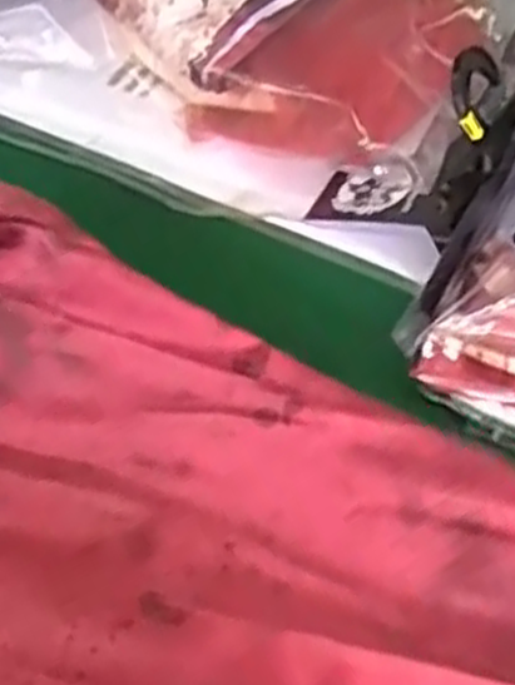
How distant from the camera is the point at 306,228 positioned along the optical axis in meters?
0.587

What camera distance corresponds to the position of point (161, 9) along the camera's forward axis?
0.633 metres

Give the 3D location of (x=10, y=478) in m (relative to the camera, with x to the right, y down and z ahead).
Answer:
(-0.113, 0.062, 0.466)

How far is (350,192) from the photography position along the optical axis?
59.4cm

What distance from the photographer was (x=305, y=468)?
0.467 m

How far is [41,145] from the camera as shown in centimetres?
64.3

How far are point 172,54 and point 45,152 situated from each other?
10.2cm

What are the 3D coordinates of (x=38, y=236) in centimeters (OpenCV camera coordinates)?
(-10.8, -5.3, 49.9)

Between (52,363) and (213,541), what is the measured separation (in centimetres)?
11.6

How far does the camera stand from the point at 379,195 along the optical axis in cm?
57.8

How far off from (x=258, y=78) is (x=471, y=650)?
35.1 cm

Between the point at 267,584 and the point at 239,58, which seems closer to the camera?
the point at 267,584

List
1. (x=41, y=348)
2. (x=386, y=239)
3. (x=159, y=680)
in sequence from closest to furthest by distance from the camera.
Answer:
(x=159, y=680)
(x=41, y=348)
(x=386, y=239)

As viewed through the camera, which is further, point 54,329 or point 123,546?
point 54,329

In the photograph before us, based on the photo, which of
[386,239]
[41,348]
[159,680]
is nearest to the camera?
[159,680]

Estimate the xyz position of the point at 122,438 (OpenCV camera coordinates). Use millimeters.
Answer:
(-64, 46, 480)

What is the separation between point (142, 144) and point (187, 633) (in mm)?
344

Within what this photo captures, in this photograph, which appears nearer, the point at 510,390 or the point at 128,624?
the point at 128,624

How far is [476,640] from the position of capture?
1.458ft

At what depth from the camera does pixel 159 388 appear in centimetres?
48.3

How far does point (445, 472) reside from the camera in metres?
0.450

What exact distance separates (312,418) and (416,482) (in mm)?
57

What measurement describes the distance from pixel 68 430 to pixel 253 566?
11.1 centimetres
